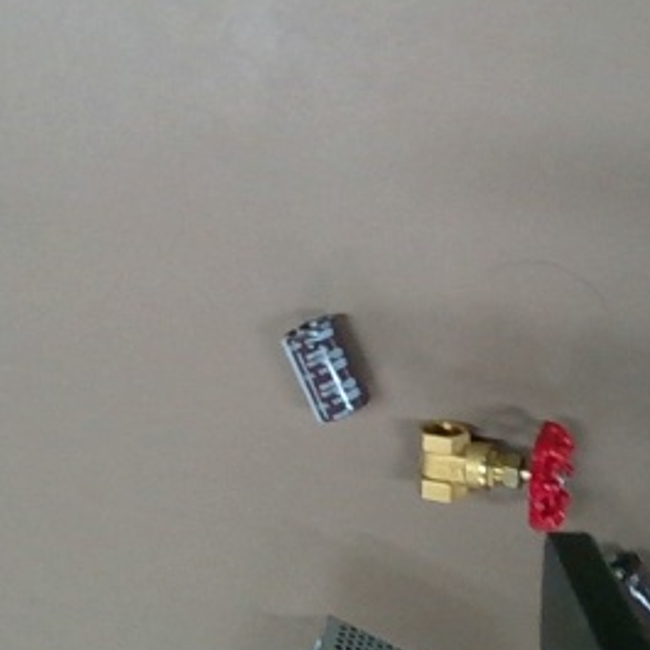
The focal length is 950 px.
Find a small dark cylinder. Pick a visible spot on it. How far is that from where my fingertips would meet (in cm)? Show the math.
Where the fingertips would meet: pixel (262, 583), depth ≈ 16.4 cm
Small dark cylinder: pixel (320, 369), depth ≈ 46.5 cm
Ahead = object depth - fingertip depth = 46.5 - 16.4 = 30.1 cm
Right of the fingertips ≈ 1.0 cm
Down from the fingertips ≈ 0.9 cm
Distance = √(ahead² + right² + down²) = √(30.1² + 1.0² + 0.9²) = 30.1 cm
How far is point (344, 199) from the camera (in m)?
0.48
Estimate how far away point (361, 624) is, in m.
0.51
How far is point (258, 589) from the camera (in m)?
0.51
